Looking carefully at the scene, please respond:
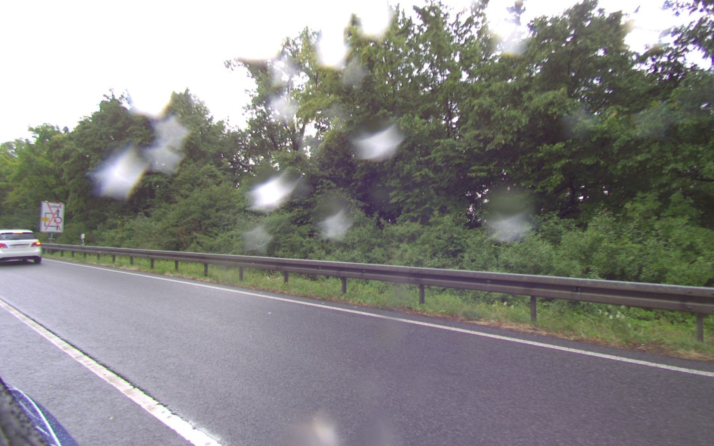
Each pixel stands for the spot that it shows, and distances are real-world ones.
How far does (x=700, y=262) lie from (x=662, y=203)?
6.10 ft

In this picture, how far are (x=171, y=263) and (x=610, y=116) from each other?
1608 cm

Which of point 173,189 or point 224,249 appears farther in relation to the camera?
point 173,189

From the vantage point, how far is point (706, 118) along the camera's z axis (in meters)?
7.96

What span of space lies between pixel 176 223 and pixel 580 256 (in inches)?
685

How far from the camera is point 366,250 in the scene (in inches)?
433

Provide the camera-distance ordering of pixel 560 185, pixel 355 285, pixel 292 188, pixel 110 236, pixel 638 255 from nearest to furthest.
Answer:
pixel 638 255 → pixel 355 285 → pixel 560 185 → pixel 292 188 → pixel 110 236

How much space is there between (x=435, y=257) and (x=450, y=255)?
0.38 m

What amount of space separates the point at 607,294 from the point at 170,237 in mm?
17742

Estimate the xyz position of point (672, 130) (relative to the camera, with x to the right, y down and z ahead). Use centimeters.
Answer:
(658, -187, 826)

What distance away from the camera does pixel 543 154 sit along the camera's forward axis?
9.34m

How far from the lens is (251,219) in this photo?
16.2 m

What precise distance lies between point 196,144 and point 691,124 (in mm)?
24072

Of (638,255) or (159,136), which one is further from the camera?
(159,136)

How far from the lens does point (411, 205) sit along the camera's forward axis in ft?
37.5

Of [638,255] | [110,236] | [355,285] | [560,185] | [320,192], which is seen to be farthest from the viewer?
[110,236]

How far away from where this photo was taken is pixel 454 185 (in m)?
12.2

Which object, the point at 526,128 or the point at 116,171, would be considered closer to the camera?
the point at 526,128

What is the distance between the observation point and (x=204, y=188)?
20.6 metres

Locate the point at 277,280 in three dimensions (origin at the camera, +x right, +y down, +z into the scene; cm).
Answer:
(-229, 161, 1150)

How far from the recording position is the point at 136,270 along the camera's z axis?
1517cm

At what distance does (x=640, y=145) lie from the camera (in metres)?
8.55

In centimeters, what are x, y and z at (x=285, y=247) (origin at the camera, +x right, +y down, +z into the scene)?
(-243, 79, 1359)
